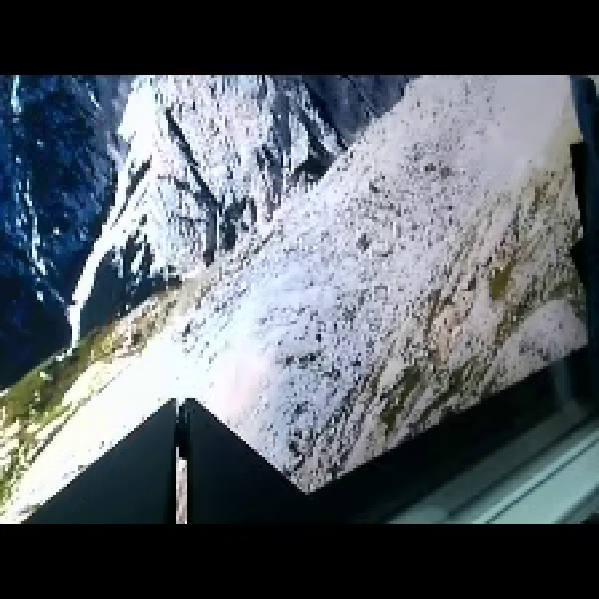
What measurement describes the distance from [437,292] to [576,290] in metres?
0.223

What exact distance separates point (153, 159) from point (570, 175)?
0.472 meters

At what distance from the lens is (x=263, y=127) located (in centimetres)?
42.3

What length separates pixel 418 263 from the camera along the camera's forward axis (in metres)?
0.512

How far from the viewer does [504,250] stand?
59.0 centimetres

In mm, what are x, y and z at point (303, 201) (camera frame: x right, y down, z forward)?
(18, -74, 441)

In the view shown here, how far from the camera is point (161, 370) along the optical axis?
0.375 metres

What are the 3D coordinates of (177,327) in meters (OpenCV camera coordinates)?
(-0.059, 0.011, 0.381)

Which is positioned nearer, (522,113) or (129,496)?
(129,496)

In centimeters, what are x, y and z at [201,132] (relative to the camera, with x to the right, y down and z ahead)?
(-4.6, -10.9, 39.5)

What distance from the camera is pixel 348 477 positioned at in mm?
472

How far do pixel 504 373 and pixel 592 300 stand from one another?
0.536 feet

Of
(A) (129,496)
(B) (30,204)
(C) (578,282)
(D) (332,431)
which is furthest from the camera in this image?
(C) (578,282)

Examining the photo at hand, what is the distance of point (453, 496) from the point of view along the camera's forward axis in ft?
1.771

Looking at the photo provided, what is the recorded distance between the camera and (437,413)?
1.747 feet

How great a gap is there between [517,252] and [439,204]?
0.119 meters

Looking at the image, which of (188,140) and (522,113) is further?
(522,113)

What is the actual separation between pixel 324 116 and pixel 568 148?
1.088 ft

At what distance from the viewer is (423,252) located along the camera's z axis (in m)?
0.515

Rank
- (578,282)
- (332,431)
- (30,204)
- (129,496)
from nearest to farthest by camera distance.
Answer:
(129,496) < (30,204) < (332,431) < (578,282)

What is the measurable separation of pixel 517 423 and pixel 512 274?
0.140 m

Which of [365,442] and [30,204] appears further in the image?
[365,442]

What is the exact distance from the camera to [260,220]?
41.9 cm
